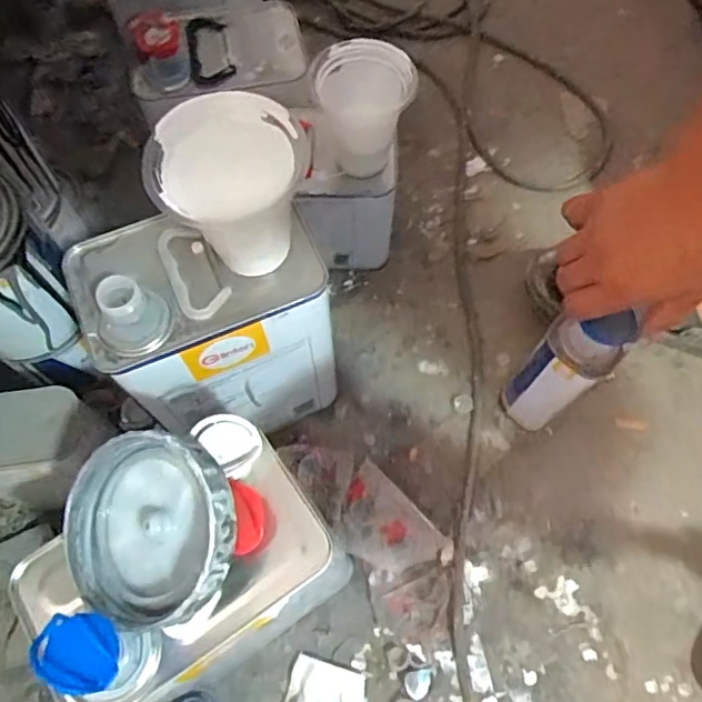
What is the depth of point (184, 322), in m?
0.484
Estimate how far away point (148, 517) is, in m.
0.324
